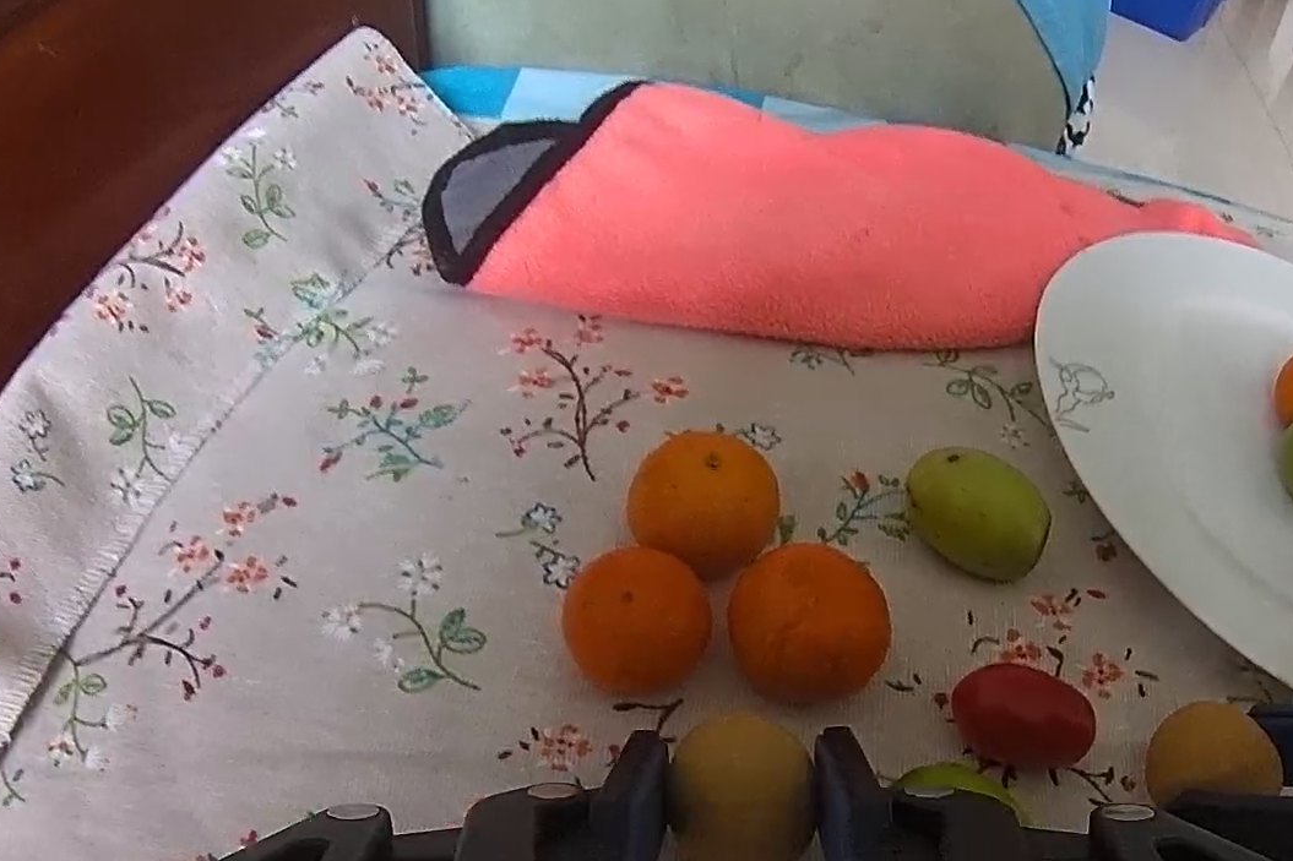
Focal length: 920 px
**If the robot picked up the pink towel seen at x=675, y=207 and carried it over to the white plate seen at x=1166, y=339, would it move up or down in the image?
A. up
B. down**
B. down

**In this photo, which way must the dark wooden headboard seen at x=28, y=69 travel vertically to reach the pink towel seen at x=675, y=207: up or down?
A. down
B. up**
A. down

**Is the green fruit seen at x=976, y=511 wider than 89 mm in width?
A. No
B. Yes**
A. No

